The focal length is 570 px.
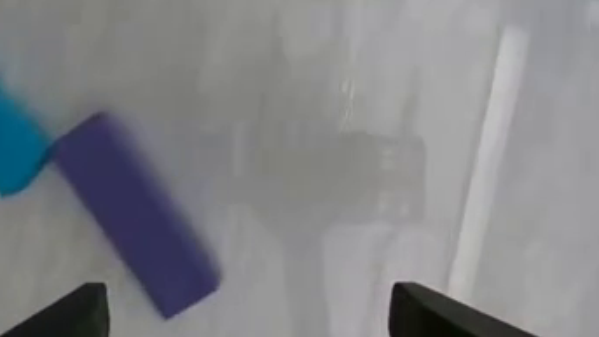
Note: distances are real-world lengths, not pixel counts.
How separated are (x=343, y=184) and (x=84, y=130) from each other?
3.71 inches

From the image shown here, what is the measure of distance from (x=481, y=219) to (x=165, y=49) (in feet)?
0.420

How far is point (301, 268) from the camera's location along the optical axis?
214 mm

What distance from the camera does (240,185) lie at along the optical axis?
209 mm

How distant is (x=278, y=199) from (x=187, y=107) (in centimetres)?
4.8

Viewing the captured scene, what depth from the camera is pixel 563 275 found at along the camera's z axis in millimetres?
217

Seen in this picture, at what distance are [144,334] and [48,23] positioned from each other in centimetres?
12.5

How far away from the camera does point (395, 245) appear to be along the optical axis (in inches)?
8.42

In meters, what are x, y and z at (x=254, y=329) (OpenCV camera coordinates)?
(-0.018, 0.062, 0.215)

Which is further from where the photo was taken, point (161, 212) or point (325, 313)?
point (325, 313)

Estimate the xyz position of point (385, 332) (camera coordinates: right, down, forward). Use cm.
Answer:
(3.1, 6.2, 21.7)

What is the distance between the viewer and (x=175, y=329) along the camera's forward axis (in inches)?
8.44

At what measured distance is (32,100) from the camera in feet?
0.667

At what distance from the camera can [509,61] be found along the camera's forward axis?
0.685 feet

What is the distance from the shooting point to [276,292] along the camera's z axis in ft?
0.703

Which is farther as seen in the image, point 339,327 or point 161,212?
point 339,327

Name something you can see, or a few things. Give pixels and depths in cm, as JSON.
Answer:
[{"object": "purple block", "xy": [135, 215], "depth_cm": 19.5}]
